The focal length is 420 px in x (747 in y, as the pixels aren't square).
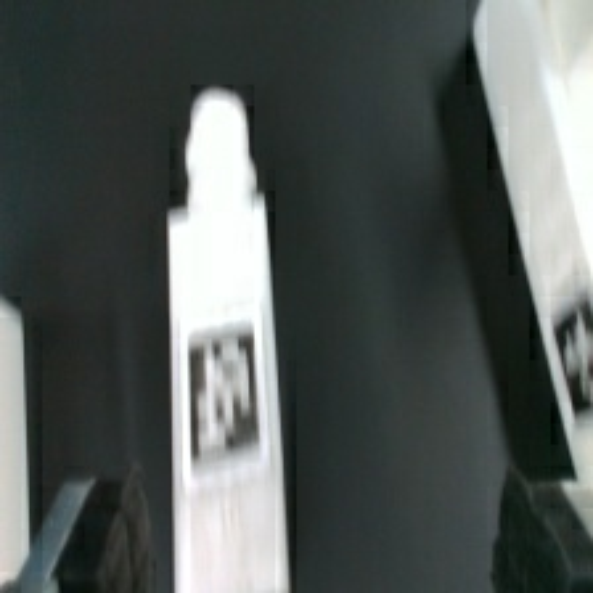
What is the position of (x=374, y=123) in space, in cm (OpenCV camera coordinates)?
(3.0, -3.8, 16.9)

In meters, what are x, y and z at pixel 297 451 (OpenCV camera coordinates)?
(-0.001, 0.031, 0.146)

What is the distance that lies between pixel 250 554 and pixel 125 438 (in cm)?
6.1

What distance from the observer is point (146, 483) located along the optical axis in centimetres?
14.4

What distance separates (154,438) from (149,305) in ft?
0.09

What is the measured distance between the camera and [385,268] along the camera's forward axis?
15.8 cm

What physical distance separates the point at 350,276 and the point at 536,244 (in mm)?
67

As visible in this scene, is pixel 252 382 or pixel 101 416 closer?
pixel 252 382

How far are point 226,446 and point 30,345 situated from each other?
8.6cm

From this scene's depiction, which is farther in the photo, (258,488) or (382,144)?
(382,144)

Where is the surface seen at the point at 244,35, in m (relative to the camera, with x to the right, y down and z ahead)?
(-0.023, -0.060, 0.175)

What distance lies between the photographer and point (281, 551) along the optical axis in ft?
0.37

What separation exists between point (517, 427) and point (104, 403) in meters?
0.15

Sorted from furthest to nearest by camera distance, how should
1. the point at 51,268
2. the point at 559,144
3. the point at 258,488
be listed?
the point at 51,268 > the point at 559,144 > the point at 258,488

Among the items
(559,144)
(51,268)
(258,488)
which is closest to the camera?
(258,488)

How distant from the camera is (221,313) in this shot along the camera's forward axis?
12.3cm

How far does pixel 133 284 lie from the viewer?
156mm

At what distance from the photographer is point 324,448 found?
14.7 centimetres

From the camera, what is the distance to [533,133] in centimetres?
14.7

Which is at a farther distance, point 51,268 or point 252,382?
point 51,268

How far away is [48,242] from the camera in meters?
0.16

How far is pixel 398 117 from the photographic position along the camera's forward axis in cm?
16.9

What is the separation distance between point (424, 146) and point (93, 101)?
0.13 meters
